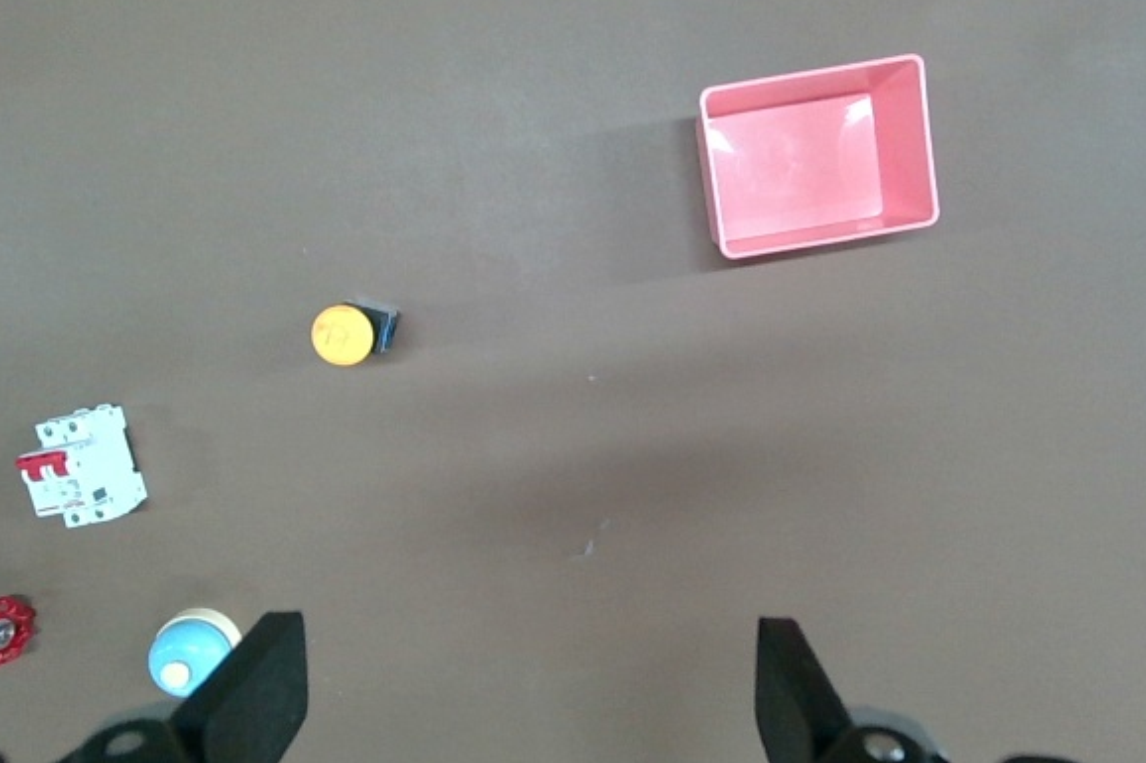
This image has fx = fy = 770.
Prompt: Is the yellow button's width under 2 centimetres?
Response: no

